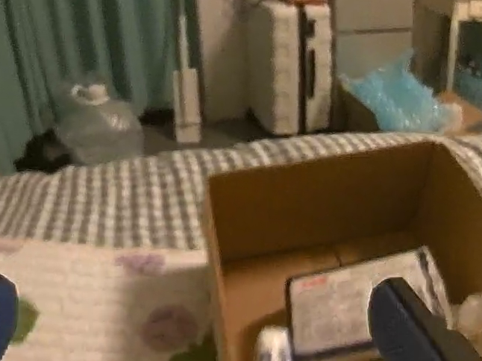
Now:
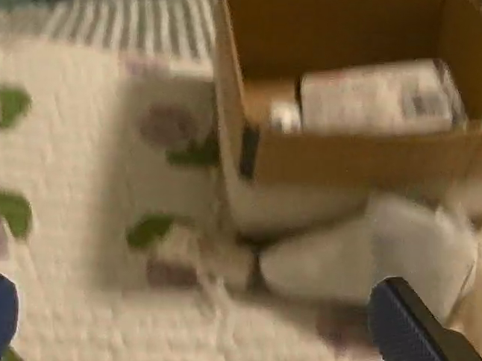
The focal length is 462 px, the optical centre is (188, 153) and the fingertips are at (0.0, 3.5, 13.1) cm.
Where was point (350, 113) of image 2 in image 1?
[337, 318]
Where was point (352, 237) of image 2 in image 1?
out of view
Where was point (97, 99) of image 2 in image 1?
[99, 303]
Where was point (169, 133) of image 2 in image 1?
[170, 336]
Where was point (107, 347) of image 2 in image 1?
out of view
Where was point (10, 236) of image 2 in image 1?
out of view
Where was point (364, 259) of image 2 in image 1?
out of view
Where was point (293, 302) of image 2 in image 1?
out of view
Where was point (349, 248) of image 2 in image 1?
out of view
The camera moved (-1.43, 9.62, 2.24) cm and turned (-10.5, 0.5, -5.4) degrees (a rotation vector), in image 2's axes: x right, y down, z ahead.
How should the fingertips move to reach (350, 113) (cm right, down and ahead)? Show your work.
Match in image 1: (337, 318)
Lens distortion: too large to triangulate
Depth by eye ≈ 29.1 cm
Right of the camera ≈ 10.7 cm
Down from the camera ≈ -2.6 cm
Offset = (right, down, depth) − fingertips = (10.7, -2.6, 29.1) − (0.0, 3.5, 13.1) = (10.7, -6.1, 16.0) cm
Is that point where the fingertips would close? no
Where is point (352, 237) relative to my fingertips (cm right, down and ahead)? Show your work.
Match in image 1: out of view, so can't triangulate
Depth by eye ≈ 24.0 cm
Right of the camera ≈ 9.0 cm
Down from the camera ≈ 4.7 cm
Offset = (right, down, depth) − fingertips = (9.0, 4.7, 24.0) − (0.0, 3.5, 13.1) = (9.0, 1.2, 10.9) cm
Is that point where the fingertips would close? no
